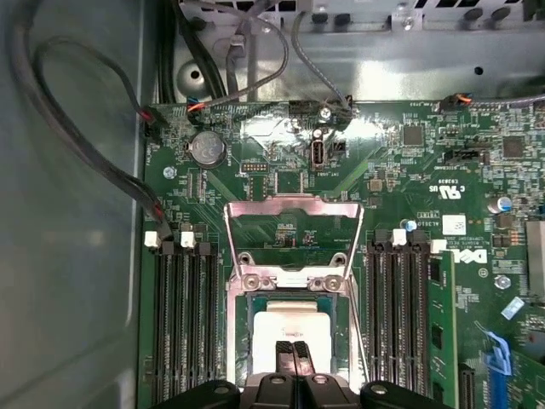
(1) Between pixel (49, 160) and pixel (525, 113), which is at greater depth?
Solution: pixel (525, 113)
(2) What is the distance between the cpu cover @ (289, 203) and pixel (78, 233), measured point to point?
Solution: 9.4 centimetres
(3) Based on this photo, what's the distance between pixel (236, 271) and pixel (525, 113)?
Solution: 19.5 centimetres
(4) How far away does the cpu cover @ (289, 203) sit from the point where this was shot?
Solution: 14.5 centimetres
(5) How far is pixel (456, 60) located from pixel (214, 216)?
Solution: 18.6 centimetres
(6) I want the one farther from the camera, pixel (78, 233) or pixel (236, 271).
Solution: pixel (236, 271)
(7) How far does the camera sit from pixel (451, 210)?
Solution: 19.6 centimetres
